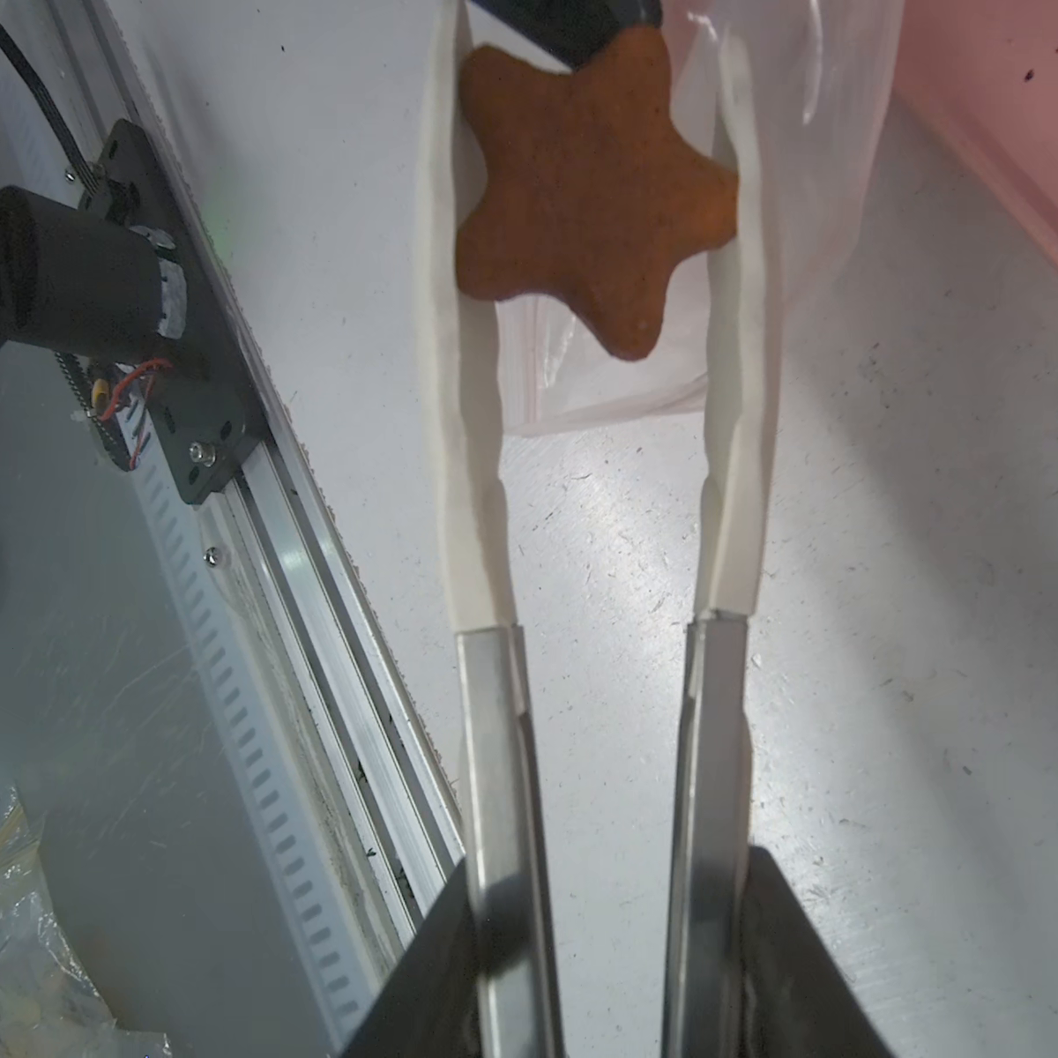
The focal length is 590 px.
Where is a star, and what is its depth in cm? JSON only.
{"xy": [601, 204], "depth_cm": 9.1}
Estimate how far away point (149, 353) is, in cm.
28.3
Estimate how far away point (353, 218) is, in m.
0.251
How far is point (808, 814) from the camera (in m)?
0.171
